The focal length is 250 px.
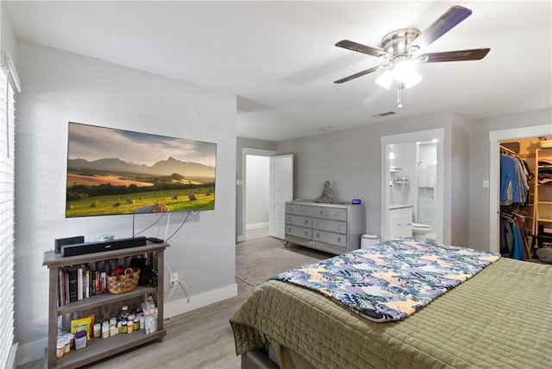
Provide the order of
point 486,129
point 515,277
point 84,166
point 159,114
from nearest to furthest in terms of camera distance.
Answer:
1. point 515,277
2. point 84,166
3. point 159,114
4. point 486,129

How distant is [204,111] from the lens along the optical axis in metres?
2.72

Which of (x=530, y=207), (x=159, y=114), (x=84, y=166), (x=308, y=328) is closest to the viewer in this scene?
(x=308, y=328)

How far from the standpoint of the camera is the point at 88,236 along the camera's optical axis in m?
2.07

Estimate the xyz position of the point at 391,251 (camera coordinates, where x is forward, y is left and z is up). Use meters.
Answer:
(2.12, -0.97, -0.57)

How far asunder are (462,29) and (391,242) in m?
1.76

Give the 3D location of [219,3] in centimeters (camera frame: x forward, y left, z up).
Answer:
(145, 33, 104)

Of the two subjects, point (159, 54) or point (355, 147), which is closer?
point (159, 54)

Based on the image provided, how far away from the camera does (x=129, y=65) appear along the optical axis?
2.23 metres

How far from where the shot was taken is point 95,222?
2.10 m

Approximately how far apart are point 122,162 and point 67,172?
360mm

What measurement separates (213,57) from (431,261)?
2.33m

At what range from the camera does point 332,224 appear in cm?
445

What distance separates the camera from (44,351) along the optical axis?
185 cm

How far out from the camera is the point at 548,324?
1.04 meters

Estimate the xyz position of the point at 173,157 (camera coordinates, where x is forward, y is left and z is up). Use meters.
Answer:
(2.39, 0.97, 0.25)

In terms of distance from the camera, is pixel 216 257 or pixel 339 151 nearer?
pixel 216 257

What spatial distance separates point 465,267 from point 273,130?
3843mm

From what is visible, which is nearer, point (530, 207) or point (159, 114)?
point (159, 114)

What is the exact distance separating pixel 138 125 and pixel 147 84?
0.41 meters

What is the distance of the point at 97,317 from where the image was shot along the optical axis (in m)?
2.11

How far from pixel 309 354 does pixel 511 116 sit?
14.3ft

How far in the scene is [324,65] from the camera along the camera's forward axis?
2.20 metres
